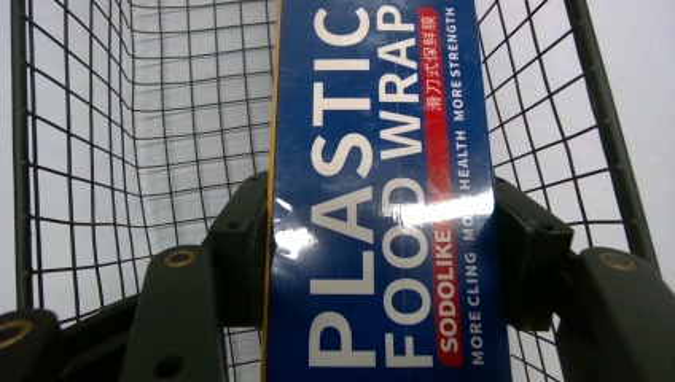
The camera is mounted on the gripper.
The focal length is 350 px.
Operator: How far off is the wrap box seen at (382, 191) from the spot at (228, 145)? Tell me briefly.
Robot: It comes to 11.1 centimetres.
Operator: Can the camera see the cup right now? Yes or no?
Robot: No
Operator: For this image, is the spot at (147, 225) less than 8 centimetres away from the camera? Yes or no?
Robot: No
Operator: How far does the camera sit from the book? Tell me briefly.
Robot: I can't answer that: there isn't a book in the photo.
